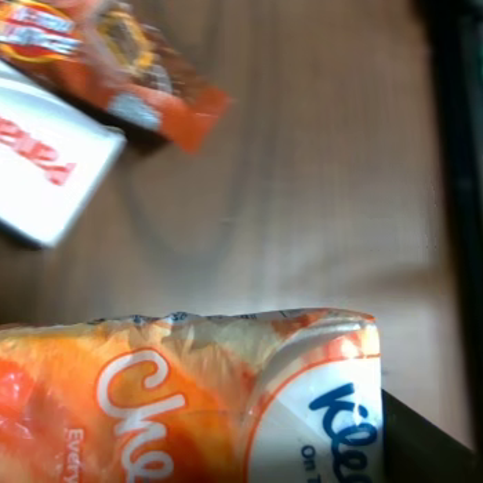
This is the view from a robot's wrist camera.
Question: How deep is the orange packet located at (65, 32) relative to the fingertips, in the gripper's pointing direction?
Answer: Projected onto the approach axis, the distance from the fingertips to the orange packet located at (65, 32) comes to 11.7 cm.

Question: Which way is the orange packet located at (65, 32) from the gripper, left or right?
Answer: With the gripper as reference, the orange packet located at (65, 32) sits to the left.

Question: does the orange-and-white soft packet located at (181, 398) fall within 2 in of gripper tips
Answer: Yes.

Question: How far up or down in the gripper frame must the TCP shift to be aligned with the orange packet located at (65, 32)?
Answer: The up/down offset of the orange packet located at (65, 32) from the tool axis, in the tool frame, is 6.7 cm up.

